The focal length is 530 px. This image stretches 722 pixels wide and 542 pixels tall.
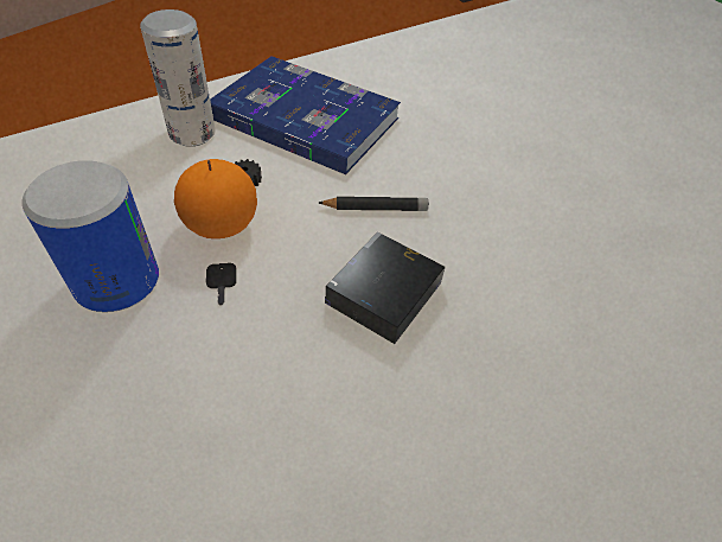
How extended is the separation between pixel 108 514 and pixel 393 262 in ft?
0.950

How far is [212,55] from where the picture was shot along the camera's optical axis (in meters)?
2.468

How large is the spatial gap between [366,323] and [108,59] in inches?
96.24

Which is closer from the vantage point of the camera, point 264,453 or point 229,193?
point 264,453

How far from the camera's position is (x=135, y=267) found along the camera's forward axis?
44.0cm

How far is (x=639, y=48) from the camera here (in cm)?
83.7

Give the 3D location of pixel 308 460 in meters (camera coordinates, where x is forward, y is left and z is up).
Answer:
(0.387, 0.038, -0.138)

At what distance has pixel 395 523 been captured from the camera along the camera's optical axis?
36.2 centimetres

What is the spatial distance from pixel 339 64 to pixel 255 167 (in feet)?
0.874

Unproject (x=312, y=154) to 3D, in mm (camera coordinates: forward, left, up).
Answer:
(603, 55, 131)

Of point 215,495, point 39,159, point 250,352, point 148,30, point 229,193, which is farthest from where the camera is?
point 39,159

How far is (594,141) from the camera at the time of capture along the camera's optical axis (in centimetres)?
66.7

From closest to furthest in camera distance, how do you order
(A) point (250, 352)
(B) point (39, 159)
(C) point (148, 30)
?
(A) point (250, 352), (C) point (148, 30), (B) point (39, 159)

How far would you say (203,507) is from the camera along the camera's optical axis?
1.190 feet

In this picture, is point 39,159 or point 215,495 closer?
point 215,495

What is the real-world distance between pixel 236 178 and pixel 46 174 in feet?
0.488

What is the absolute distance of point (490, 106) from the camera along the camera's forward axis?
0.706 meters

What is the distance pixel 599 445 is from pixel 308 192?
0.364m

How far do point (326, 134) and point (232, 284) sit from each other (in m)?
0.220

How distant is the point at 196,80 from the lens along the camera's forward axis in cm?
55.9

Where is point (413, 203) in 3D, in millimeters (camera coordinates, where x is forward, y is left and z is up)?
(555, -54, 70)

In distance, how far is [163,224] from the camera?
0.532 metres

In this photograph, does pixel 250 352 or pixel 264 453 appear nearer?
pixel 264 453
